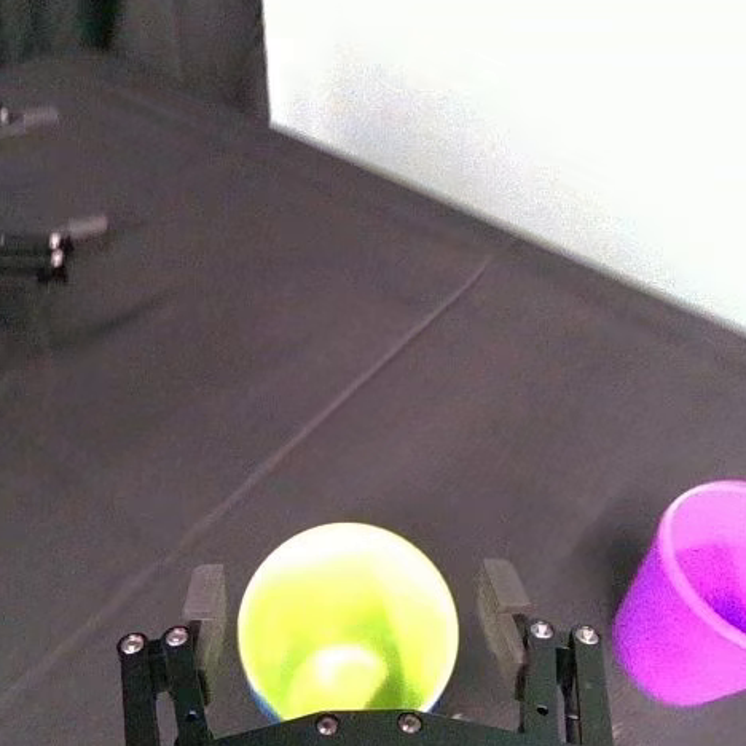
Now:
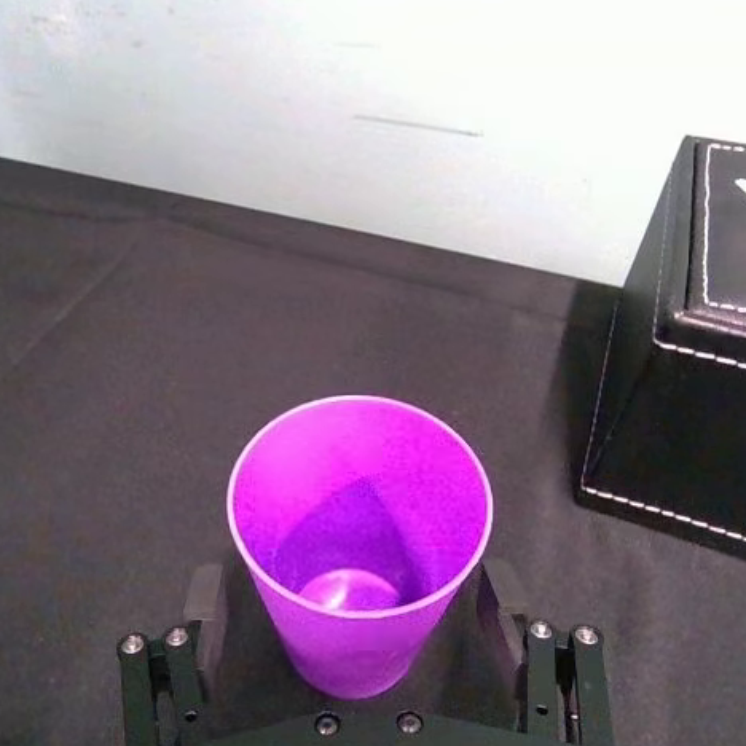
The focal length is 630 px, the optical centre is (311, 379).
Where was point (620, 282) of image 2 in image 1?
out of view
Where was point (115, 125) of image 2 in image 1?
[420, 127]
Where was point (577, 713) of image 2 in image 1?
on the gripper
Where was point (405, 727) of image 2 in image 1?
on the gripper
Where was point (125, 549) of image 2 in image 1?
[485, 528]
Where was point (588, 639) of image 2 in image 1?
on the gripper
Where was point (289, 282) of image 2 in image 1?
[616, 340]
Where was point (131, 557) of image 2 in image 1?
[490, 535]
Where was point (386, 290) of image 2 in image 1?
[705, 369]
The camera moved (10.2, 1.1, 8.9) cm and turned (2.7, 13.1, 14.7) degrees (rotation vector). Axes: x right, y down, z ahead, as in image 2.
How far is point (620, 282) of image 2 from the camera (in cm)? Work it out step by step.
In image 1: out of view, so can't triangulate
Depth by eye ≈ 60.1 cm
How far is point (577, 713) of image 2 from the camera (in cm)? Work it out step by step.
In image 1: it moves with the camera, so can't triangulate
Depth by eye ≈ 13.7 cm
